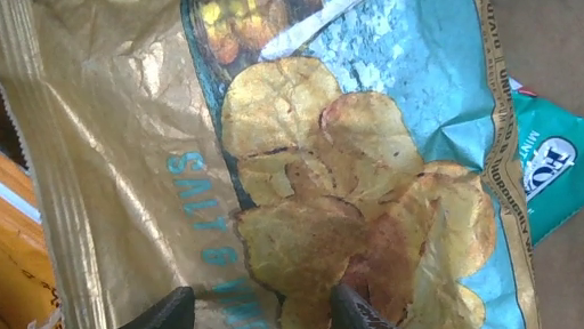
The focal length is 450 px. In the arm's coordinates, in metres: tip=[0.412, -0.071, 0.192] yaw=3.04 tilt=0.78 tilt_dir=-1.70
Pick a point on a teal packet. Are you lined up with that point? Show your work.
Teal packet: at (575, 165)
Going straight down, the gripper lands at: (261, 295)
Gap right in the picture ≈ 0.135 m
Gap up in the picture ≈ 0.047 m
Picture right, in the arm's axes = (cos(yaw), sin(yaw)) = (cos(3.04), sin(3.04)) = (-0.995, 0.101)
Picture up, in the arm's axes = (-sin(yaw), cos(yaw)) = (-0.101, -0.995)
Move = gap right * picture right + gap up * picture up = 0.135 * (-0.995, 0.101) + 0.047 * (-0.101, -0.995) = (-0.139, -0.033) m
Target = tip + move = (0.412, -0.071) + (-0.139, -0.033) = (0.273, -0.104) m
Distance to move = sqrt((-0.139)^2 + (-0.033)^2) = 0.143 m
Lined up (within 0.02 m)? 0.143 >= 0.02, so no
